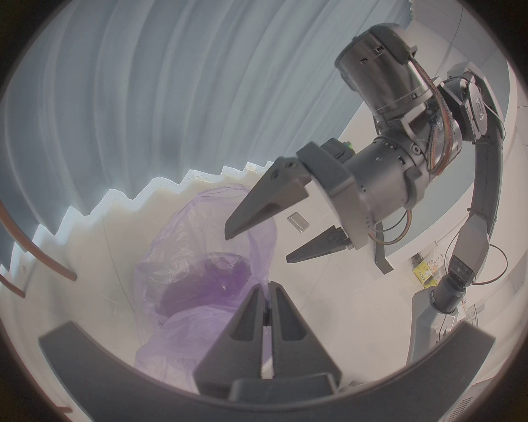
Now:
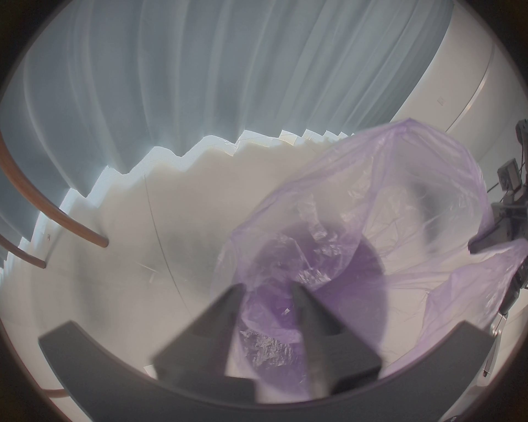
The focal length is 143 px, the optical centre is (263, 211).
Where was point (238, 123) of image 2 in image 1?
[180, 166]
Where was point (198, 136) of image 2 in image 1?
[147, 179]
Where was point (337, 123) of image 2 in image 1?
[277, 152]
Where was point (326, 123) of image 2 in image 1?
[266, 155]
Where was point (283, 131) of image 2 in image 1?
[225, 167]
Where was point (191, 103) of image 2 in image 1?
[138, 153]
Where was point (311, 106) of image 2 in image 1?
[248, 143]
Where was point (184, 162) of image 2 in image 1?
[135, 203]
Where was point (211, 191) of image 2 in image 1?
[158, 230]
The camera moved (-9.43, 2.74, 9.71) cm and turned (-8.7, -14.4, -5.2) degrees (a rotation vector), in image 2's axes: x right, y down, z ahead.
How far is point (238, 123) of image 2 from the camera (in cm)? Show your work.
Match in image 1: (180, 166)
Lens distortion: too large to triangulate
Depth by eye ~ 47.8 cm
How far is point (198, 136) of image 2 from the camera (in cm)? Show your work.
Match in image 1: (147, 179)
Lens distortion: too large to triangulate
Depth by eye ~ 47.4 cm
